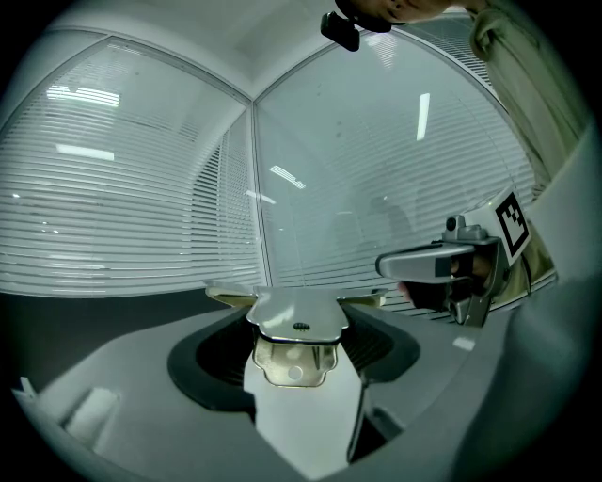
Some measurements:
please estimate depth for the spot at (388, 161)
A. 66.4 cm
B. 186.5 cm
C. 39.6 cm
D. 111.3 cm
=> C
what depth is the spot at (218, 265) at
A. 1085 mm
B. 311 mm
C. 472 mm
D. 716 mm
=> C
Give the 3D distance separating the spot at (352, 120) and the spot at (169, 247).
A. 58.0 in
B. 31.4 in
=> B
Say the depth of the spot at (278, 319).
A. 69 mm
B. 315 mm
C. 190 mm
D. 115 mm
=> A
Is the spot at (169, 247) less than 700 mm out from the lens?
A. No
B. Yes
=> B
